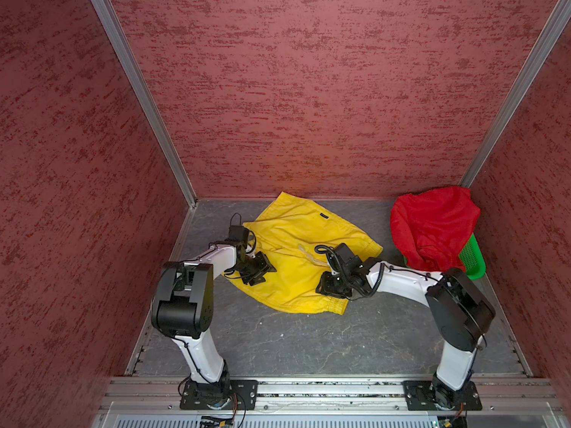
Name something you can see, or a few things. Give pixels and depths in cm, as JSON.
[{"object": "aluminium mounting rail", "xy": [503, 395], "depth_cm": 77.1}]
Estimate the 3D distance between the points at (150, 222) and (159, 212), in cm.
6.7
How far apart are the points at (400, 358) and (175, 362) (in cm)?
66.4
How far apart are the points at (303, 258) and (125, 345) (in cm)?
61.4
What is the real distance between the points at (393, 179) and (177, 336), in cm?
98.7
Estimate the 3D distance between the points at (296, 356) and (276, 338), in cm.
8.6
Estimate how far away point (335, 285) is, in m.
0.81
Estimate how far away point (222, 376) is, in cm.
66.2
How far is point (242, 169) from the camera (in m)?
1.14
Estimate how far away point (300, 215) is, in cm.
116.8
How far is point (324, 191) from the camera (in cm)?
124.5
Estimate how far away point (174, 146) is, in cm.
106.2
